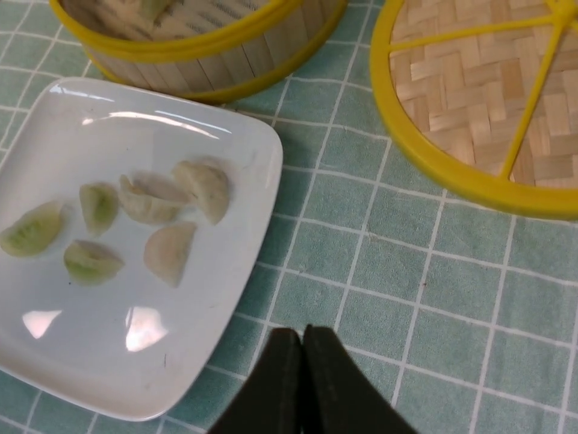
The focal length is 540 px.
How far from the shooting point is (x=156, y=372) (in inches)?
14.96

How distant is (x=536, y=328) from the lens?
34.4cm

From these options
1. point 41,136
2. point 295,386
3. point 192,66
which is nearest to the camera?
point 295,386

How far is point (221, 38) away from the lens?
15.64 inches

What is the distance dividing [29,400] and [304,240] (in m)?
0.233

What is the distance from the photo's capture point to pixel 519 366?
1.108 ft

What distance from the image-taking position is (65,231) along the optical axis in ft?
1.427

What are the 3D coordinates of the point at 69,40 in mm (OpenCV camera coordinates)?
(-210, -169, 527)

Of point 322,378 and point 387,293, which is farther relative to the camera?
point 387,293

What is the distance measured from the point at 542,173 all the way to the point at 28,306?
38.3 centimetres

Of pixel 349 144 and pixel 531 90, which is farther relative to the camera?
pixel 349 144

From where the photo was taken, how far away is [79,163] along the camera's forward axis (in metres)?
0.461

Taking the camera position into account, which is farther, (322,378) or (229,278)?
(229,278)

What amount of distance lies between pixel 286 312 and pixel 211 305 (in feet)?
0.178

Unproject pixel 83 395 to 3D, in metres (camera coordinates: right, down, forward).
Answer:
(-0.142, 0.124, 0.377)

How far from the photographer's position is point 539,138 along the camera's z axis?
1.196 ft

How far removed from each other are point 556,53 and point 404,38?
0.352 ft

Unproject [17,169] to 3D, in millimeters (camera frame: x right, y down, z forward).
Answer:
(-230, -41, 464)

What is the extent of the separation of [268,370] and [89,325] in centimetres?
34.6

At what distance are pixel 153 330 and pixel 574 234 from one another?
0.294m

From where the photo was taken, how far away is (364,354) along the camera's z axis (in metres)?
0.360

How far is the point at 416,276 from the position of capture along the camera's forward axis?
1.218ft

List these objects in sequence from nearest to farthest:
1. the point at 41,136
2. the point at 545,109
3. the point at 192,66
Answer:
the point at 545,109
the point at 192,66
the point at 41,136
